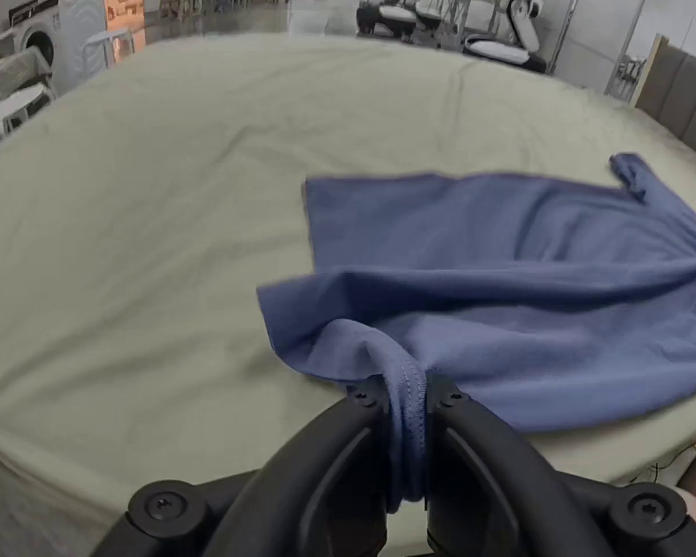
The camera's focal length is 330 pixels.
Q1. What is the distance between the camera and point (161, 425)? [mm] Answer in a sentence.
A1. The camera is separated from point (161, 425) by 152 mm.

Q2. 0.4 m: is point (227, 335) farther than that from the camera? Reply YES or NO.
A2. NO

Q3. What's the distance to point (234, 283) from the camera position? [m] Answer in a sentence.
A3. Seen from the camera, point (234, 283) lies at a depth of 0.217 m.

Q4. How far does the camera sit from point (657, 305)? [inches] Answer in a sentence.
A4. Point (657, 305) sits 7.6 in from the camera.

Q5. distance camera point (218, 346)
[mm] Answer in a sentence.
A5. The distance from the camera to point (218, 346) is 187 mm.

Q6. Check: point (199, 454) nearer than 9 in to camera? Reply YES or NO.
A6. YES

